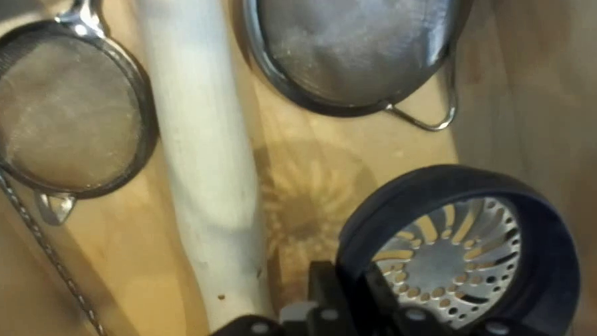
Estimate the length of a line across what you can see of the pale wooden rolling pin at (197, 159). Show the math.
True span ≈ 3.5 cm
Opposite edges: (167, 166), (252, 149)
Apparent span = √((252 − 167)² + (166 − 149)²) = 87 px
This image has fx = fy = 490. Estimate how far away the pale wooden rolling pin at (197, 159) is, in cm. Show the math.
Depth = focal length × true span / apparent span = 490 × 3.5 / 87 = 19.7 cm
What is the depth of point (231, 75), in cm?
19.0
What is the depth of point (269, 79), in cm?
21.2
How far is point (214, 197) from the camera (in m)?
0.197
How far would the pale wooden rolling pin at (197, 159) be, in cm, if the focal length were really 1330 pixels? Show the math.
Depth = focal length × true span / apparent span = 1330 × 3.5 / 87 = 53.5 cm
